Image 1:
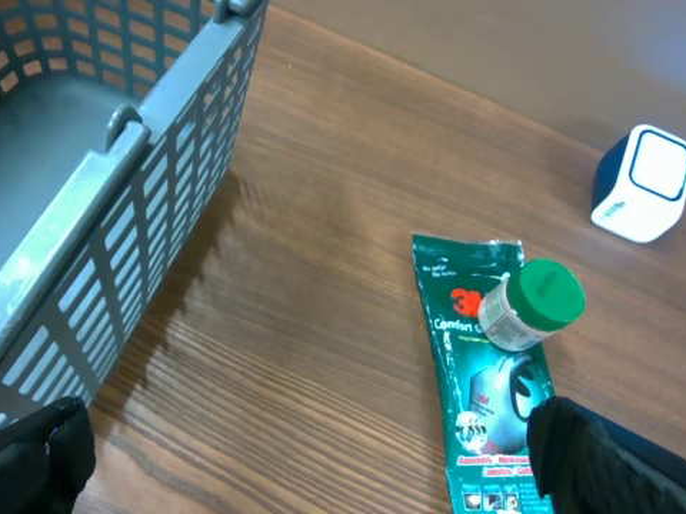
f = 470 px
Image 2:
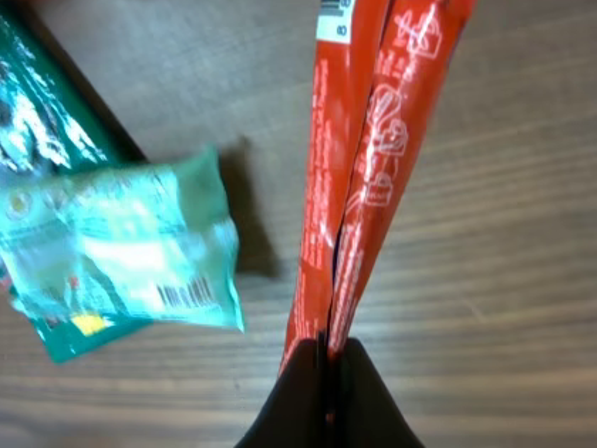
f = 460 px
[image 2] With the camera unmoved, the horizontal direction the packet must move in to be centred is right.
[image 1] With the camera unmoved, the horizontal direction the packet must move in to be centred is left.
